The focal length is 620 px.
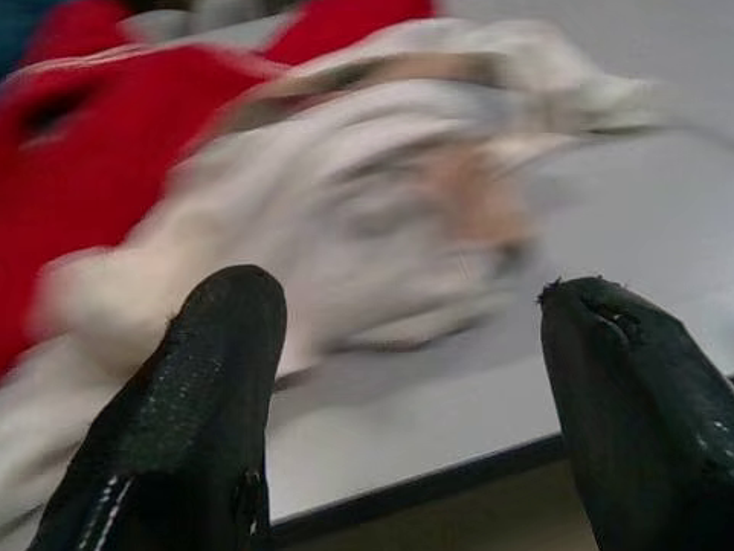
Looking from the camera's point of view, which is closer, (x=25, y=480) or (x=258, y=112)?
(x=25, y=480)

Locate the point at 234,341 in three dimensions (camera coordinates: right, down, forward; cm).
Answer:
(-1.6, 0.8, 7.5)

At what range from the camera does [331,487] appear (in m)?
0.196

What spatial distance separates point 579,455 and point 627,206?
242 millimetres

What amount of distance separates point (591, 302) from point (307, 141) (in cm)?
15.4

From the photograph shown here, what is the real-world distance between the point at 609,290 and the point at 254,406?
0.166 ft

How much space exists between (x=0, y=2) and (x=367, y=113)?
28.2 centimetres

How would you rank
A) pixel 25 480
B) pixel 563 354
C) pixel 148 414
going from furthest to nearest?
pixel 25 480 > pixel 563 354 > pixel 148 414

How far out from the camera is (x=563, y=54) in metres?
0.370

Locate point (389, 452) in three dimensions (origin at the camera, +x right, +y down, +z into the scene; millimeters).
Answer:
(7, 58, 204)

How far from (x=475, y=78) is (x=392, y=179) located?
0.091 m

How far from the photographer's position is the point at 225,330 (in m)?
0.077

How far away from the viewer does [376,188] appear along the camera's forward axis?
0.218 metres

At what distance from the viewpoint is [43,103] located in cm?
32.0

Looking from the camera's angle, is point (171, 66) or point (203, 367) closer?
point (203, 367)

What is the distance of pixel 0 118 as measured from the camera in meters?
0.307

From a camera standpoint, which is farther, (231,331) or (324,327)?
(324,327)

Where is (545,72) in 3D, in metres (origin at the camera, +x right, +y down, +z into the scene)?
(0.105, -0.119, 0.359)

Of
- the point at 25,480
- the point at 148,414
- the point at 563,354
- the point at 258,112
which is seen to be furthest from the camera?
the point at 258,112

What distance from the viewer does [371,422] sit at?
0.213 meters

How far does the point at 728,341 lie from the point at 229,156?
0.196 m

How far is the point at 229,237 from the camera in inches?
8.63

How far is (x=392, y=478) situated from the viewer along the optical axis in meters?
0.197
